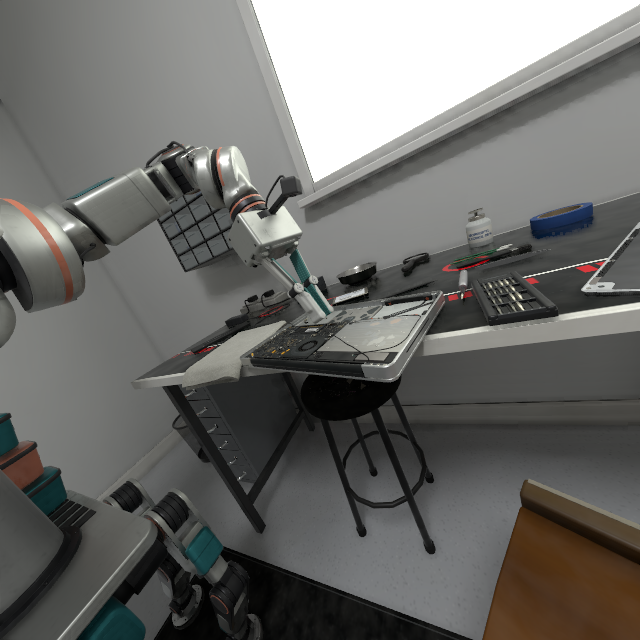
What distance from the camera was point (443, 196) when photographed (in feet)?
2.511

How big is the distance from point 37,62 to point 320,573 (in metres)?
2.424

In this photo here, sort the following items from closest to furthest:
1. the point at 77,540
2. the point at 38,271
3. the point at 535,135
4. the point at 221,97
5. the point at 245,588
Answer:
1. the point at 38,271
2. the point at 77,540
3. the point at 245,588
4. the point at 535,135
5. the point at 221,97

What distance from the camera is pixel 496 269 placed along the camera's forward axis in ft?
1.537

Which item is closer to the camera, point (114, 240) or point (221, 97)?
point (114, 240)

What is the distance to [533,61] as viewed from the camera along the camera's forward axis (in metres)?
0.586

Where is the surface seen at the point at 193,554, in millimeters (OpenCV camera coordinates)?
(-281, 520, 538)

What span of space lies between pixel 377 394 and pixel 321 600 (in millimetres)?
651

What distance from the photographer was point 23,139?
1371mm

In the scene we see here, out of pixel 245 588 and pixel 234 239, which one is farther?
pixel 245 588

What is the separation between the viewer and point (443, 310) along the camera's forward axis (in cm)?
38.7

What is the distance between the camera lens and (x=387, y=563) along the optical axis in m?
0.718

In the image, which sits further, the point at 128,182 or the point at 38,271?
the point at 128,182

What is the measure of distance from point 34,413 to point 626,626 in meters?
1.978

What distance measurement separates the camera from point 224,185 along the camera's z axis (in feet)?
1.200

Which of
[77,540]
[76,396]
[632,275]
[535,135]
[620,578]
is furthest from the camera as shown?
[76,396]

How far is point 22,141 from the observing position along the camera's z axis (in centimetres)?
136.5

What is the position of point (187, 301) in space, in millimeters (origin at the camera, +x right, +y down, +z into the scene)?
(-777, -109, 1422)

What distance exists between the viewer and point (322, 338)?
40.8 centimetres

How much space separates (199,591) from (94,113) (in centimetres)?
200.4

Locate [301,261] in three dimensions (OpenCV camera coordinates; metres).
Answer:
(-0.031, -0.098, 0.407)

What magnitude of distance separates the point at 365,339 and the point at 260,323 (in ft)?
1.755

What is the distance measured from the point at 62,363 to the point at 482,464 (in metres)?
2.070
